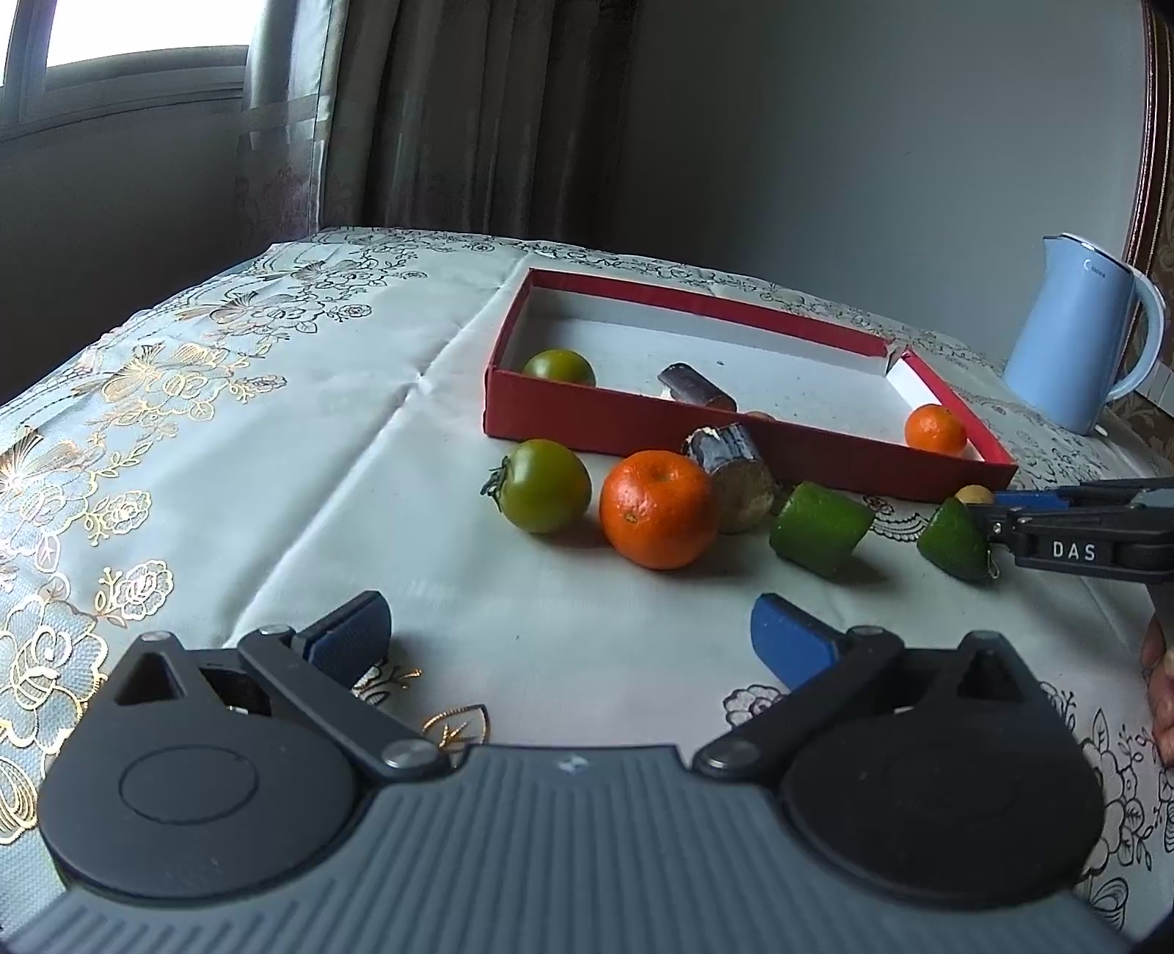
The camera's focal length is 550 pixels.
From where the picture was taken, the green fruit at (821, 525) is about 19.4 cm away.
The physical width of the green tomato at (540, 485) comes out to 3.4 cm.
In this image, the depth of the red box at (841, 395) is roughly 36.9 cm.
